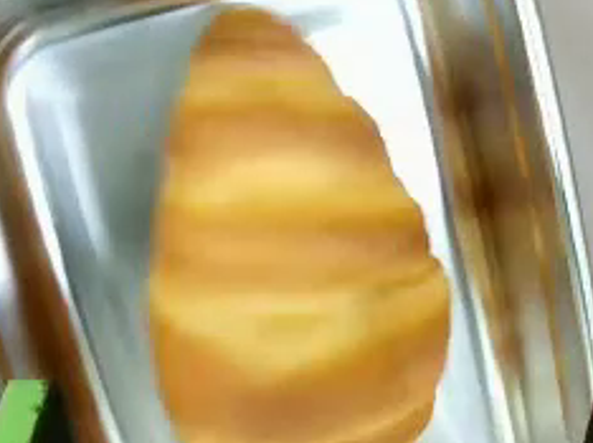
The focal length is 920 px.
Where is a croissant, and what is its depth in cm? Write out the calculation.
Position in the image: (297, 287)
Edge pixels: (150, 308), (447, 308)
Apparent span = 447 − 150 = 297 px
Actual span ≈ 6.0 cm
Distance = focal length × actual span / apparent span = 920 × 6.0 / 297 = 18.6 cm
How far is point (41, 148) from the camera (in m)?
0.216
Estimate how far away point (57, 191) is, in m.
0.219
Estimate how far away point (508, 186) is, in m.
0.200
